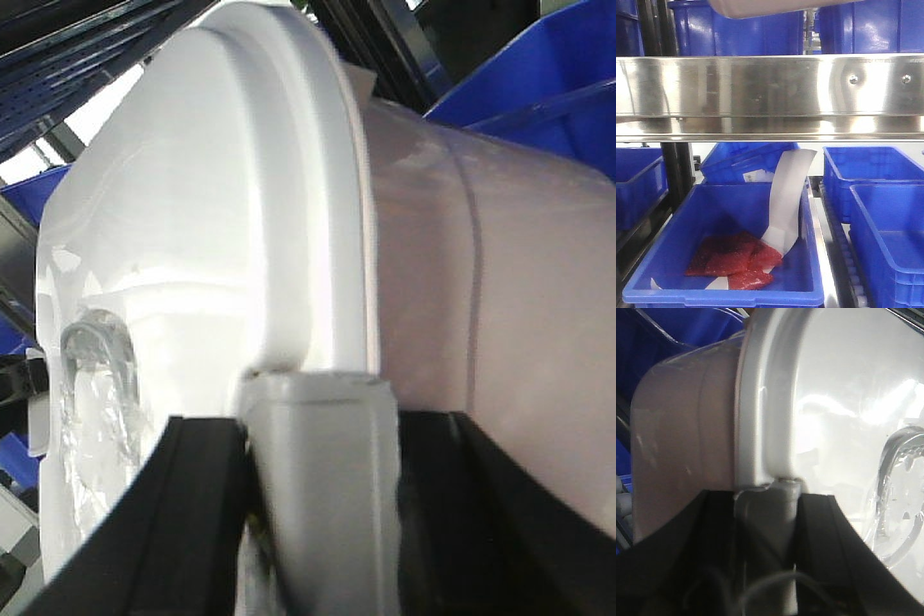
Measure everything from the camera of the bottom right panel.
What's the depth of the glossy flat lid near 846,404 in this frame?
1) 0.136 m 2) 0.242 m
1

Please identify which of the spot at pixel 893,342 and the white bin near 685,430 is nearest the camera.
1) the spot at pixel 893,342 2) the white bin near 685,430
2

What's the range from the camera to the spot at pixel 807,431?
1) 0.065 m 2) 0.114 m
2

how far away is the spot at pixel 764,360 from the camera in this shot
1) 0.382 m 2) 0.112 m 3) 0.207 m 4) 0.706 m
2

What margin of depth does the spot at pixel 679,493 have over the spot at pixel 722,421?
0.022 m

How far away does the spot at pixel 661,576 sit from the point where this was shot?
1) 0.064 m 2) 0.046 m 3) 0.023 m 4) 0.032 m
1

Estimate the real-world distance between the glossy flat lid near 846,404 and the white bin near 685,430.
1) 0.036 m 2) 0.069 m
2

